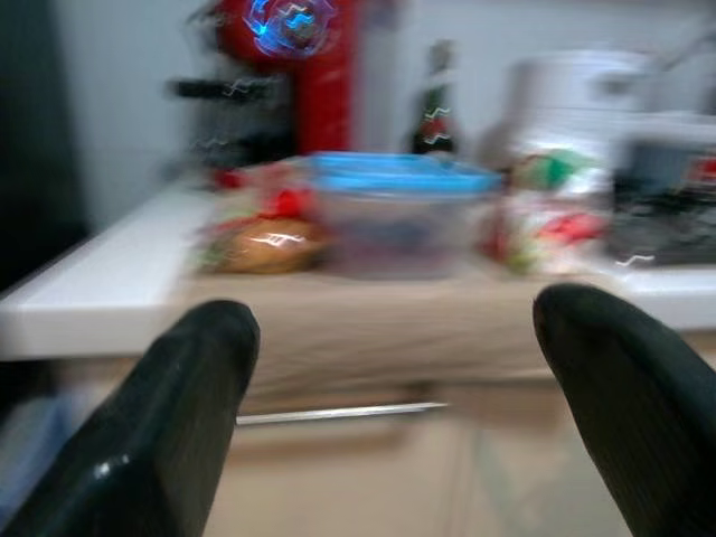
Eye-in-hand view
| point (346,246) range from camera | 13.4in |
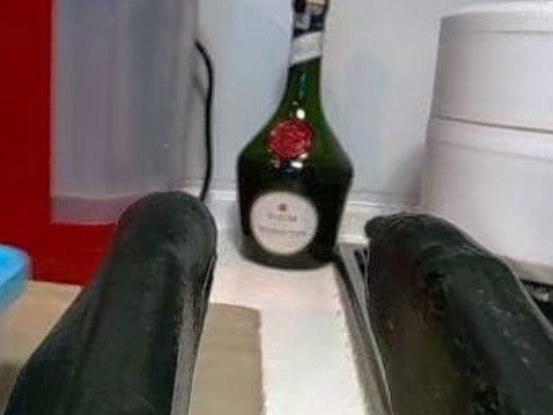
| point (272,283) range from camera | 21.2in |
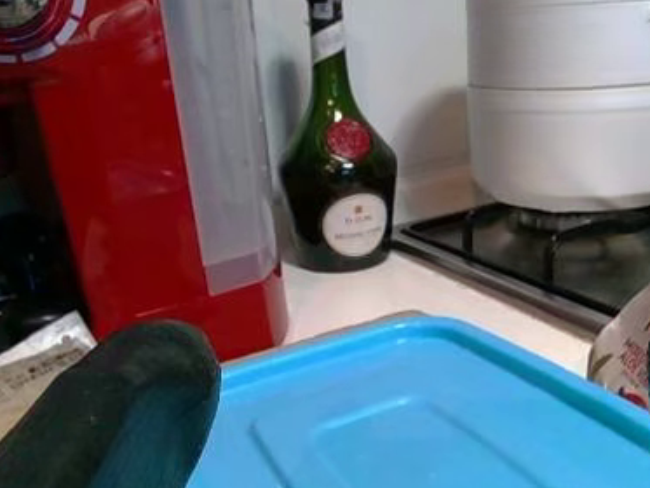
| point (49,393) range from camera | 3.0in |
